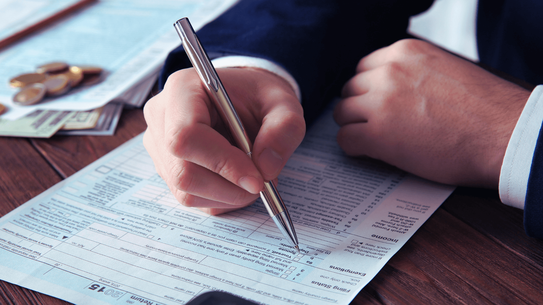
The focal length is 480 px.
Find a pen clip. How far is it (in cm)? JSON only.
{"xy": [196, 53], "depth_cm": 23.5}
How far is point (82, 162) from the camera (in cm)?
32.3
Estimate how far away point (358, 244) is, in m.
0.245
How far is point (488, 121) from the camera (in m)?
0.275
